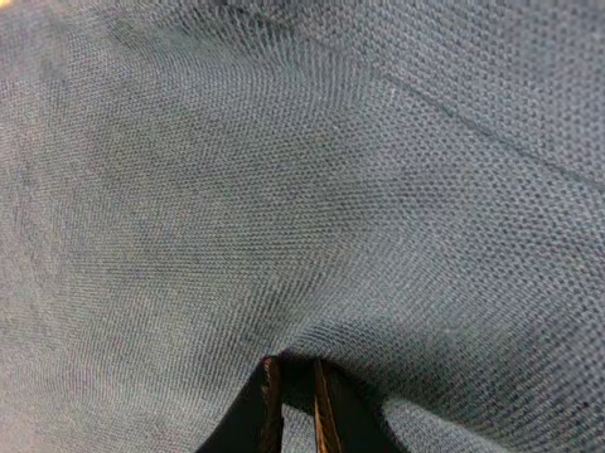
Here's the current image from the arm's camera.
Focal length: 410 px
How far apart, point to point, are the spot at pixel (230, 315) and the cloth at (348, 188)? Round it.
2 inches
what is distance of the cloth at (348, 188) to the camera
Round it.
3 inches
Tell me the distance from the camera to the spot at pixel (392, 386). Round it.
3 inches
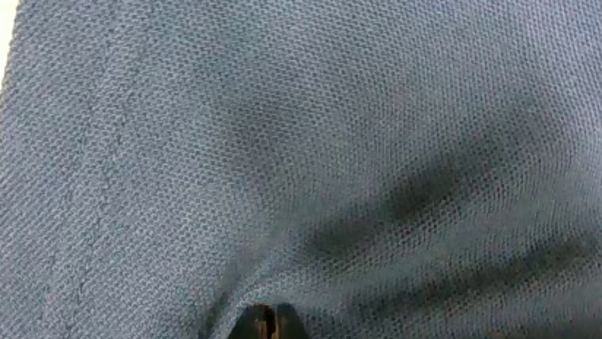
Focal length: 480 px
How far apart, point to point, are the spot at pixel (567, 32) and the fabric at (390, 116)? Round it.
2 inches
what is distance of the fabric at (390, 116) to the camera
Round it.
4 inches
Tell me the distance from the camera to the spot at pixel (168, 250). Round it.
4 inches
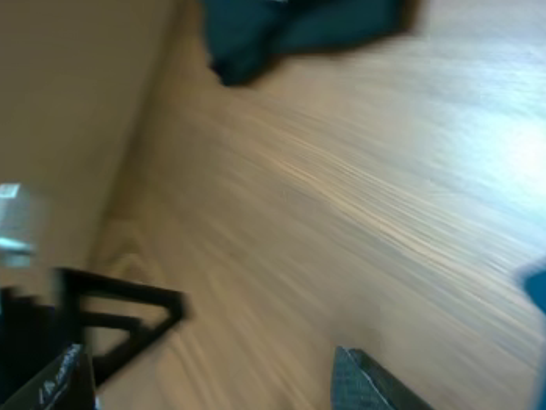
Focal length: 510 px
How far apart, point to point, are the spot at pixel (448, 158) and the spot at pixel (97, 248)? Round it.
25 inches
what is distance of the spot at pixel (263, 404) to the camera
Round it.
17 inches
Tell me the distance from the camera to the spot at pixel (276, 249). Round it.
18 inches
